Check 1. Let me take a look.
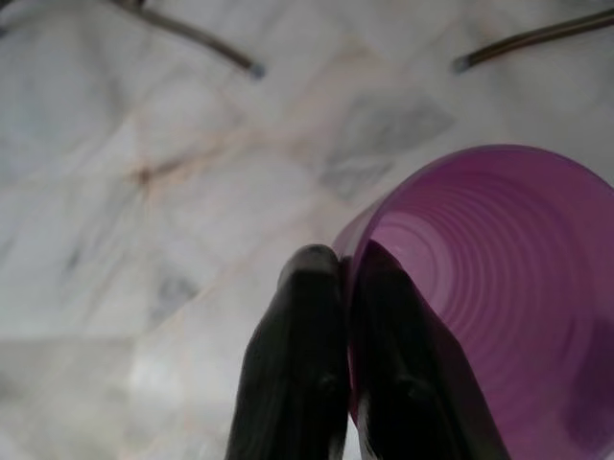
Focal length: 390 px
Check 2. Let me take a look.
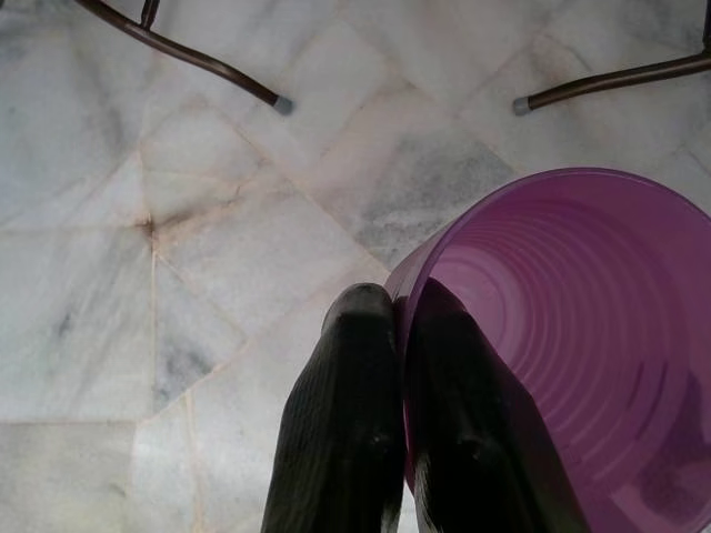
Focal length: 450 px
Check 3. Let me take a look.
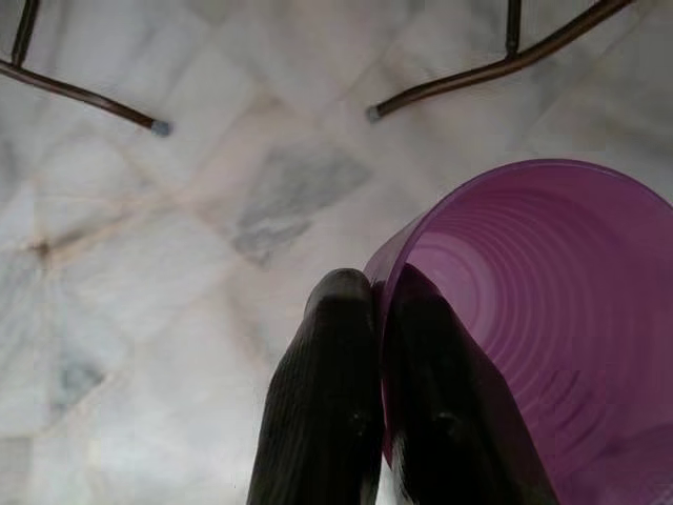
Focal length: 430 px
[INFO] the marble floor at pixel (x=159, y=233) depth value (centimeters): 77
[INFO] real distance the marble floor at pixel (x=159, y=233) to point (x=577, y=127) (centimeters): 80
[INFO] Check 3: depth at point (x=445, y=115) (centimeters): 78
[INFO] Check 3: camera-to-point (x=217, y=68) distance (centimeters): 82
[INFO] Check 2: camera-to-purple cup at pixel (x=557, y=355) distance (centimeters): 14
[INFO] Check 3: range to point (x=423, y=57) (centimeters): 80
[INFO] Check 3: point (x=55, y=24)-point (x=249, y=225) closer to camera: point (x=249, y=225)
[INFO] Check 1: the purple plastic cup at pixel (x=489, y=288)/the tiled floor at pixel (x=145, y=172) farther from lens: tiled floor
